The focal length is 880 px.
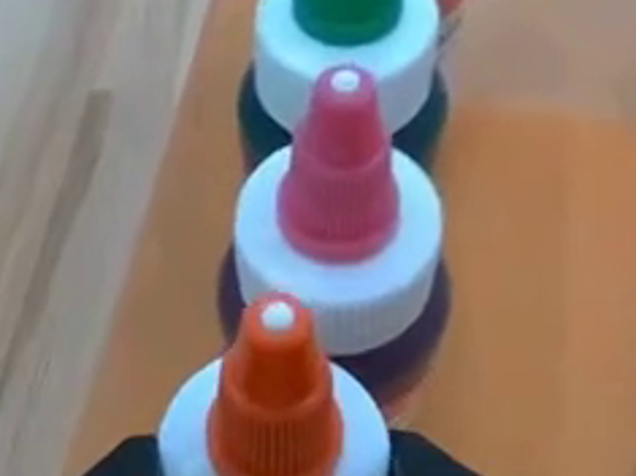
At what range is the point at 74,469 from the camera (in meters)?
0.184

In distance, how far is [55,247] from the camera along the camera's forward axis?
0.210 m

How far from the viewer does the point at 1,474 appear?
183mm

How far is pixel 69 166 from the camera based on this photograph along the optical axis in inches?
8.72

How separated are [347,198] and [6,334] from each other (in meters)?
0.113

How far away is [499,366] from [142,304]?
82 millimetres

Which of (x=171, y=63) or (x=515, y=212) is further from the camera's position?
(x=171, y=63)

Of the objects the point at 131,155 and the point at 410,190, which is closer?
the point at 410,190

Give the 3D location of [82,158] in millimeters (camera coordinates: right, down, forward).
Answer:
(-61, -20, 223)

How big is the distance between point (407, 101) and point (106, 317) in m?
0.092

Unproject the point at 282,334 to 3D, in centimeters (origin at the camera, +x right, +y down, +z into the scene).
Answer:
(-0.4, 0.9, 8.4)

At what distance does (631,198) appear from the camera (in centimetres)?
22.0

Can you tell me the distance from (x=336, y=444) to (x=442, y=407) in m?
0.103

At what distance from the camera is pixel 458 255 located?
0.212 metres

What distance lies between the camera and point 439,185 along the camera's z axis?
22.1 cm

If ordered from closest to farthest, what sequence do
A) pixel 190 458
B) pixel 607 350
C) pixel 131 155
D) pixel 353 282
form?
pixel 190 458
pixel 353 282
pixel 607 350
pixel 131 155

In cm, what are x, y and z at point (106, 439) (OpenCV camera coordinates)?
(-4.7, 4.5, 18.8)

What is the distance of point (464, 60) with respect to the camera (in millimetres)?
239

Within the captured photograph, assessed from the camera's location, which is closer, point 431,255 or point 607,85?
point 431,255

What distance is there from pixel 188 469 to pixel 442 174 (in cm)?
14.1

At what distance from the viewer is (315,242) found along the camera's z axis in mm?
126

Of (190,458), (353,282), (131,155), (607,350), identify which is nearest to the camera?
(190,458)

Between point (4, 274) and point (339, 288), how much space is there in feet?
0.369
